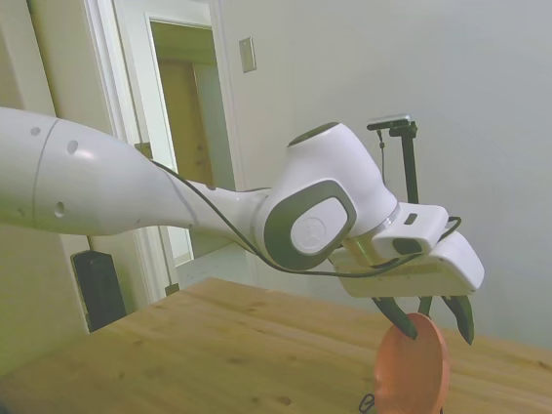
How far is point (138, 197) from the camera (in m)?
0.382
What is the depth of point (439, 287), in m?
0.458
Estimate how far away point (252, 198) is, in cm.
48.4
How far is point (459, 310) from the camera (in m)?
0.472
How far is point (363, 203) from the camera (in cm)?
43.4
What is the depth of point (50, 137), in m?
0.322
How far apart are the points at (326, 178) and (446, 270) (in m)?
0.177
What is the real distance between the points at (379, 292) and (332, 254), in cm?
8.6
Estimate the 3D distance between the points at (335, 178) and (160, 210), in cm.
20.6
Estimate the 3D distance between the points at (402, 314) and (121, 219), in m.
0.413
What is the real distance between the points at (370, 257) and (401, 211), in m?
0.066
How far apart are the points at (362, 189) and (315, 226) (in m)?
0.075
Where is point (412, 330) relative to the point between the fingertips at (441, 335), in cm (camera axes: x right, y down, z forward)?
-3.1, 0.0, 2.8
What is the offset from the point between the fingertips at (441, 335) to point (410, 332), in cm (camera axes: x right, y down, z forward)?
-3.5, 0.2, 2.4
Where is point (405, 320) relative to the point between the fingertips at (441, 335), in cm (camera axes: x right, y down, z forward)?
-4.3, -1.6, 2.2
